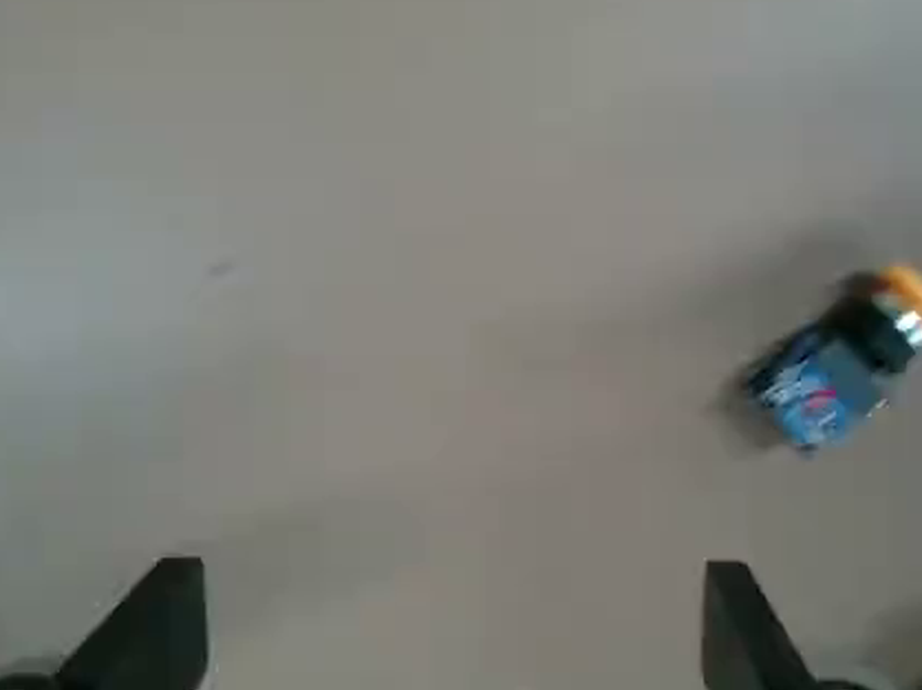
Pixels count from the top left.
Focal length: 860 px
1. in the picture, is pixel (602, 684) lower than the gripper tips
Yes
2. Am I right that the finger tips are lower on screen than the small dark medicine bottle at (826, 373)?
Yes
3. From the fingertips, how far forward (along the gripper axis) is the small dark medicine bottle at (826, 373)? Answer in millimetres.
177 mm
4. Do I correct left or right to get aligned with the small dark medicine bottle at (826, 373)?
Right
